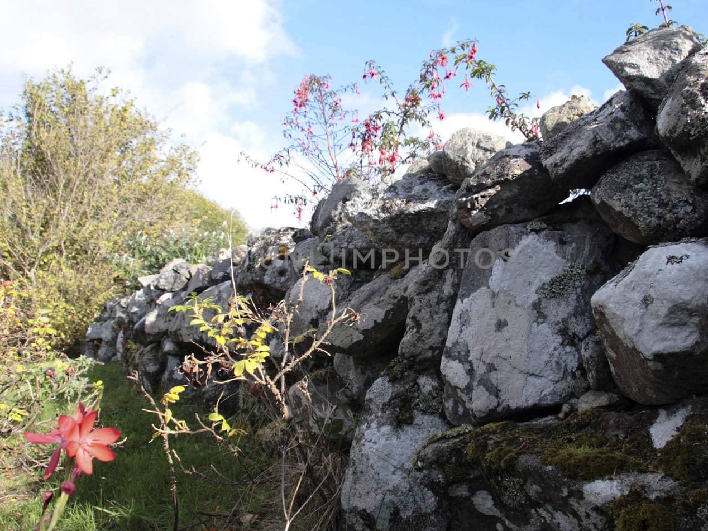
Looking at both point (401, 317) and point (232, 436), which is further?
point (232, 436)

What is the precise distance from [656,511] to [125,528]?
2.82 meters

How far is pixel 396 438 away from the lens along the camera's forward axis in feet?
9.47

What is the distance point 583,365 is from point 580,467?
640 millimetres

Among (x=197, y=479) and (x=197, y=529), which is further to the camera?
(x=197, y=479)

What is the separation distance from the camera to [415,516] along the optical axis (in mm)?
2612

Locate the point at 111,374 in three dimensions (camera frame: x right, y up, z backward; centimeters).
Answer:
(-330, -149, -777)

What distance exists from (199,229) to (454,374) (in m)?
11.3

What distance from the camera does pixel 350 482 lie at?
2.86 m

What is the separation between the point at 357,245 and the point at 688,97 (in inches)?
100

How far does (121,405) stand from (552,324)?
16.6 ft

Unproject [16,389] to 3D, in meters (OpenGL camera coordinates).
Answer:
(-2.64, -0.97, -4.49)

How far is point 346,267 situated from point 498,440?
2.24m

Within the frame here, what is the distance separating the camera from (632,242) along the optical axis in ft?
8.63

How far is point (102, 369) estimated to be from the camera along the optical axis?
324 inches

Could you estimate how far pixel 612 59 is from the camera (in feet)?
8.39

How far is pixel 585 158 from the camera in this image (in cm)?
252

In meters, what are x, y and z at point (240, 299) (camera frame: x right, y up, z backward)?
(-0.63, -0.18, -3.10)

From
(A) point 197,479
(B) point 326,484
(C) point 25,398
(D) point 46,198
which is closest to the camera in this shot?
(B) point 326,484

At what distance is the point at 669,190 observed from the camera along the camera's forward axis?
89.9 inches

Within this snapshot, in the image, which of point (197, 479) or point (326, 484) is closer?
point (326, 484)

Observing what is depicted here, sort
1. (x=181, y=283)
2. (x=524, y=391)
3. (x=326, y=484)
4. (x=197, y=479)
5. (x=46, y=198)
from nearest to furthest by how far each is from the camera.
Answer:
1. (x=524, y=391)
2. (x=326, y=484)
3. (x=197, y=479)
4. (x=181, y=283)
5. (x=46, y=198)

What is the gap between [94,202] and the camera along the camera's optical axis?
11.3 metres
